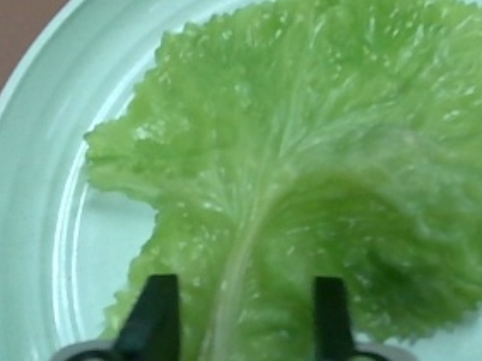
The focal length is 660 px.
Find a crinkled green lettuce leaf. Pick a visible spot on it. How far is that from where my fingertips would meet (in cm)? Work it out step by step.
Where the fingertips would meet: pixel (244, 340), depth ≈ 16.4 cm
Crinkled green lettuce leaf: pixel (370, 129), depth ≈ 16.3 cm
Forward = object depth - fingertip depth = 16.3 - 16.4 = -0.1 cm
Right of the fingertips ≈ 3.1 cm
Down from the fingertips ≈ -5.2 cm
Straight-line distance = √(forward² + right² + down²) = √((-0.1)² + 3.1² + (-5.2)²) = 6.1 cm
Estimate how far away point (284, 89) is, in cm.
17.6
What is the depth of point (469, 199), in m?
0.151
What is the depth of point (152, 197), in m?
0.169
